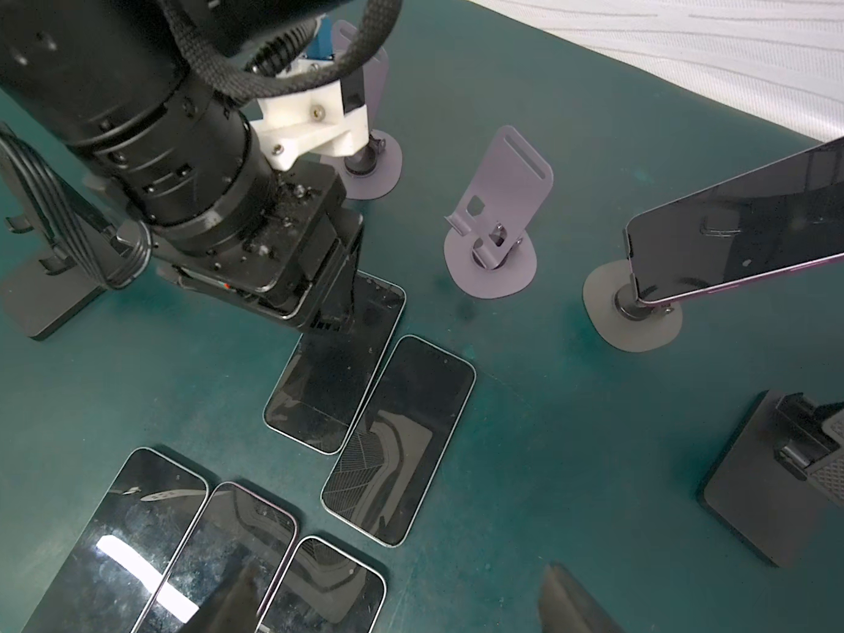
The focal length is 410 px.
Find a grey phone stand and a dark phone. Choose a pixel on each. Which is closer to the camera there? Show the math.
Grey phone stand: pixel (631, 325), depth ≈ 35.9 cm
Dark phone: pixel (781, 216), depth ≈ 25.7 cm
Depths: 25.7 < 35.9
Answer: dark phone
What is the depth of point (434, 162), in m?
0.421
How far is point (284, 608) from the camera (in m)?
0.288
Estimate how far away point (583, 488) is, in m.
0.317
